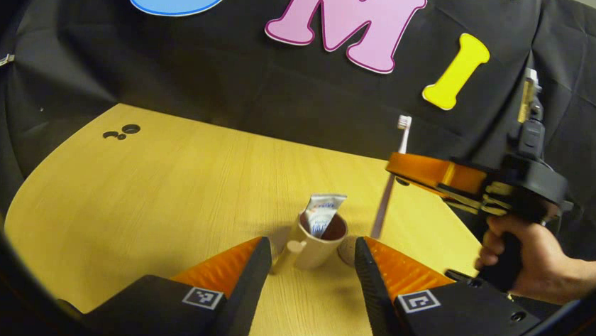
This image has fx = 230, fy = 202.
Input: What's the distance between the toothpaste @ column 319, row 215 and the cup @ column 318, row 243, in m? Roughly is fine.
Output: ~0.04 m
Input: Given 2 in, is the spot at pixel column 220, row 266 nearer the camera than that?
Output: nope
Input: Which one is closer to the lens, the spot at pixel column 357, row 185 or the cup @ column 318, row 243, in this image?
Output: Pretty sure it's the cup @ column 318, row 243.
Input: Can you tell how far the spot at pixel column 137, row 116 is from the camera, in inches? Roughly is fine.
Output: 21 in or so.
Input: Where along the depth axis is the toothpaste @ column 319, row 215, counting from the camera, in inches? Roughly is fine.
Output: I'd estimate 12 in.
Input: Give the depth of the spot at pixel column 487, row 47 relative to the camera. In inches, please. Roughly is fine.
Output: 18 in.
